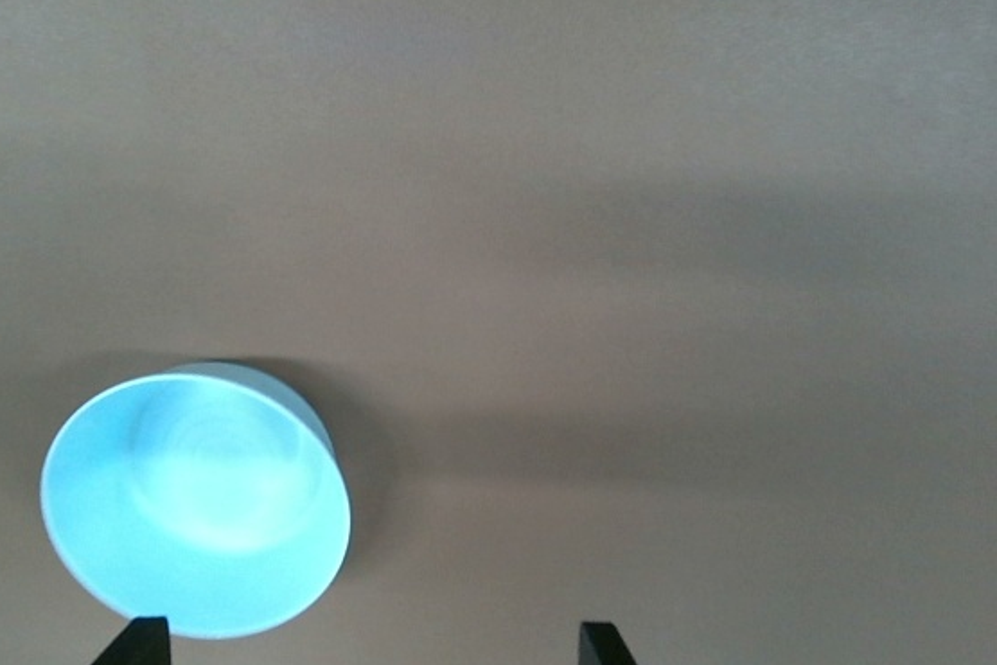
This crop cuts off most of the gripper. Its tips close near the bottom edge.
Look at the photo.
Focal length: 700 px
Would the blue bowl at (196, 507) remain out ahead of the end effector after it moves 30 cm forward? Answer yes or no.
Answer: No
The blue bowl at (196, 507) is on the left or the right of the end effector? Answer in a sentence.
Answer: Pretty sure it's left.
